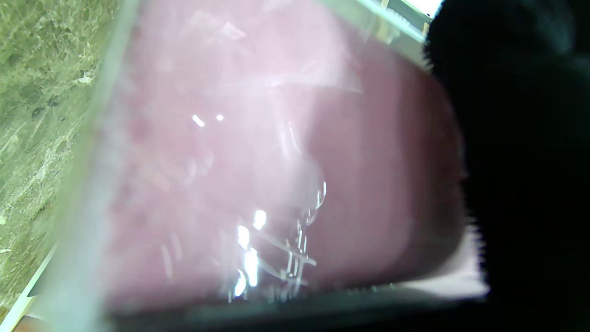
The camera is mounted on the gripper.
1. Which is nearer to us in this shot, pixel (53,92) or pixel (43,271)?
Pixel (53,92).
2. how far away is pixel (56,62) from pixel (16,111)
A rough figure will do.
5 cm.
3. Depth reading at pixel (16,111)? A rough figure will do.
20 cm.
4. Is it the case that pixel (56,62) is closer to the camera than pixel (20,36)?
No.
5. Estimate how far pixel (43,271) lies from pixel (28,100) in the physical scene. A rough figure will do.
32 cm.
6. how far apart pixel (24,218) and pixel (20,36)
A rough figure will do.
21 cm.
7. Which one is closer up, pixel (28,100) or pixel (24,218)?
Pixel (28,100).
